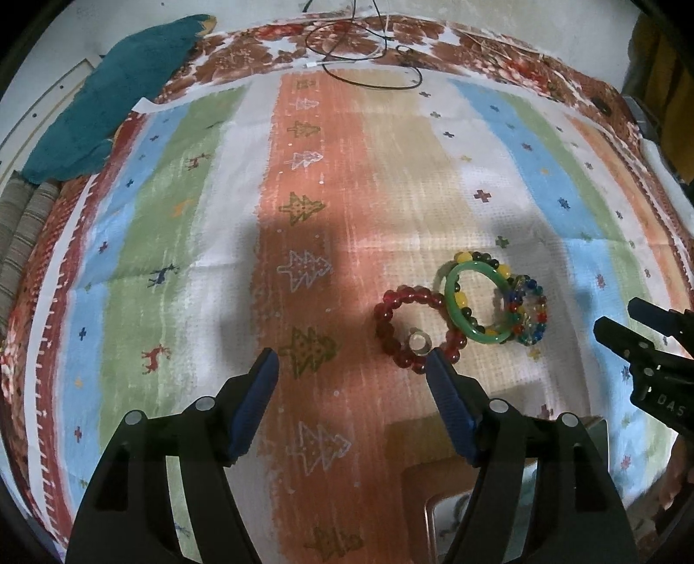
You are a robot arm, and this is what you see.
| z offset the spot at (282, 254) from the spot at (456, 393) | 136 mm |
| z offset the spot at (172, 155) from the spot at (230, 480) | 144 mm |
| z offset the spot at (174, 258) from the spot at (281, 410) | 50 mm |
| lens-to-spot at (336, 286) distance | 208 mm |
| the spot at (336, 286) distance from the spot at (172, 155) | 316 mm |
